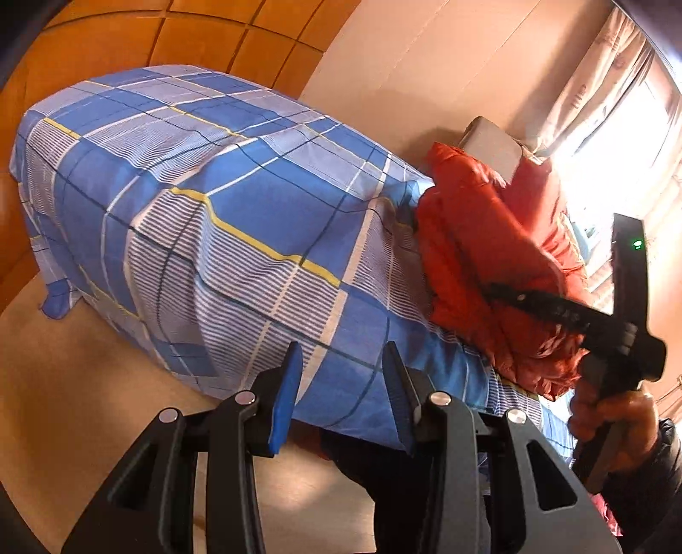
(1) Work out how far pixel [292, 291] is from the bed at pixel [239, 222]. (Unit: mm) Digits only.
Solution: 68
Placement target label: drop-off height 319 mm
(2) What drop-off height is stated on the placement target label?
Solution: The stated drop-off height is 319 mm.
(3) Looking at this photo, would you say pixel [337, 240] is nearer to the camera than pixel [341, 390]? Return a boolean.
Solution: false
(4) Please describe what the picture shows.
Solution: The picture shows a bed with a blue checked sheet and bunched red bedding in a room, with black gripper jaws in the foreground and a hand holding a black device at the right.
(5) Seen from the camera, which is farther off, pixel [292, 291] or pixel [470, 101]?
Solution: pixel [470, 101]
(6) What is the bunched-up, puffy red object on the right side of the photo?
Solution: It appears to be a crumpled red quilt or similar piece of bedding.
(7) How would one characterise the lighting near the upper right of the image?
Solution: Very bright and overexposed.
